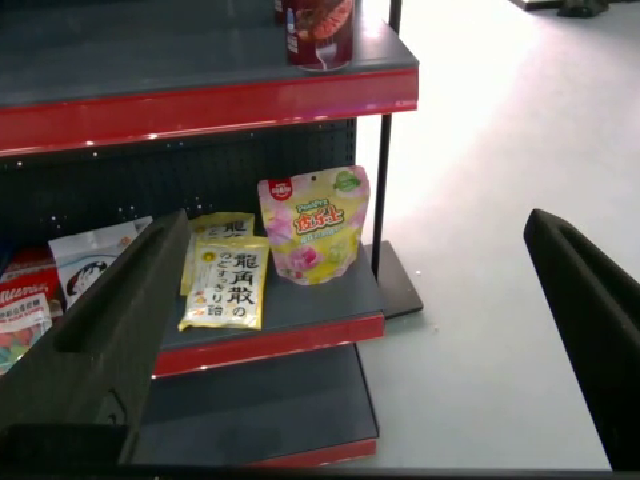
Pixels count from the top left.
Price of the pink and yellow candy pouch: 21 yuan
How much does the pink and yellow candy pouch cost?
21 yuan
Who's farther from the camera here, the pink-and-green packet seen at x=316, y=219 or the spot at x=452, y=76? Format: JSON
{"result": "spot at x=452, y=76"}
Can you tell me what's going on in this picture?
A gripper's two dark fingers are open in front of a dark shelving unit with red edges that holds colourful snack packets and a can.
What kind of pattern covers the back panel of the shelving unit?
Rows of small holes
